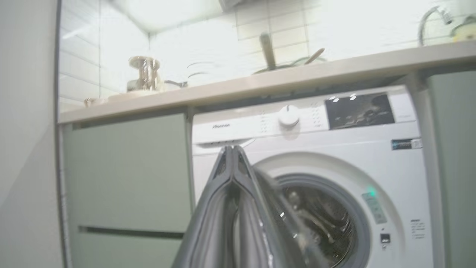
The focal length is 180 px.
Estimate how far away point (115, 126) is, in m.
0.602
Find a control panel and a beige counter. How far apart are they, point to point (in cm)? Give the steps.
Control panel: pixel (357, 112), depth ≈ 43.6 cm
Beige counter: pixel (260, 82), depth ≈ 47.1 cm
Offset in the image plane ≈ 24.2 cm
Depth offset = 47.1 - 43.6 = 3.5 cm
Straight-line distance = √(offset in the image plane² + depth offset²) = √(24.2² + 3.5²) = 24.5 cm
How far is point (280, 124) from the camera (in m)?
0.483
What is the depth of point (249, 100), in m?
0.517
